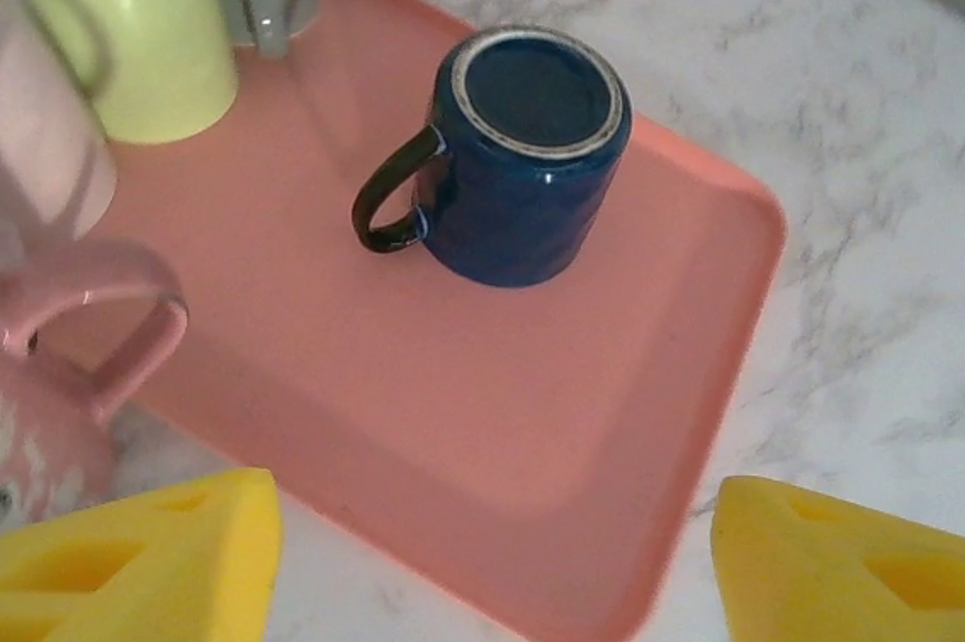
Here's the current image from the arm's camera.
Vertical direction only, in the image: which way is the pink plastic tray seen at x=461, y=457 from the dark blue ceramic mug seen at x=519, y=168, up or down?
down
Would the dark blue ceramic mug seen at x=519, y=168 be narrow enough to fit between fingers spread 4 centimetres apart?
no
